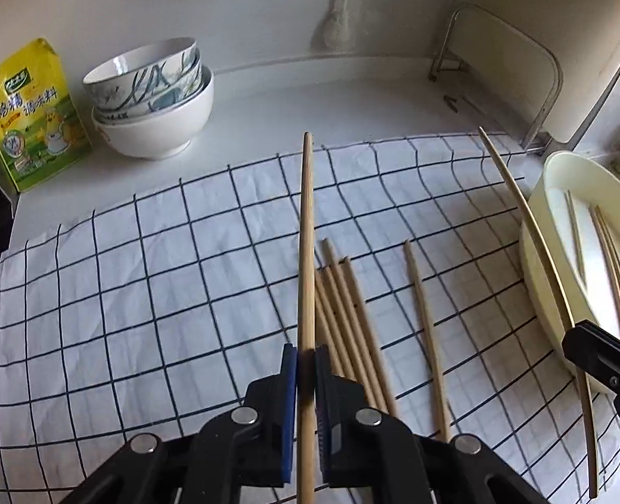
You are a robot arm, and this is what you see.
Input: Which one is more distant from the lens: the spot at pixel (x=306, y=391) or the spot at pixel (x=501, y=311)?
Output: spot at pixel (x=501, y=311)
Input: Compute the depth of the spot at pixel (x=193, y=160) in camera coordinates. (in millimeters) No need to be exact. Digits only.
Output: 330
Input: Tell me how far into the scene the spot at pixel (x=108, y=202) sits, measured from the camera. (in millimeters) No need to be exact. Digits only.
Output: 293
Input: Need depth of the spot at pixel (x=221, y=179) from the camera. (in millimeters) No need to be exact. Digits only.
Output: 286
